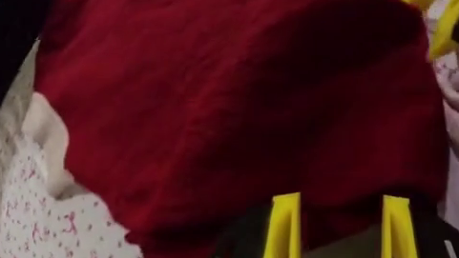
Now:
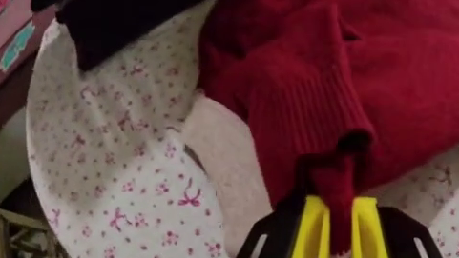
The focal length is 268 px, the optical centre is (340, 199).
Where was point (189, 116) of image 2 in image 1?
[27, 113]
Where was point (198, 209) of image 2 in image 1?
[35, 176]
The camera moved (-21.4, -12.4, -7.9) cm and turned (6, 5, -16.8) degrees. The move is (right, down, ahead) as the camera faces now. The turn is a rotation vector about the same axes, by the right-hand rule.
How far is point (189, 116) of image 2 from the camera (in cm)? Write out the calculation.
Same point in image 1: (27, 113)
Lens distortion: too large to triangulate
Estimated depth ≈ 25.7 cm
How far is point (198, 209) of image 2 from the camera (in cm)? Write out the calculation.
Same point in image 1: (35, 176)
Lens distortion: too large to triangulate
Estimated depth ≈ 24.2 cm
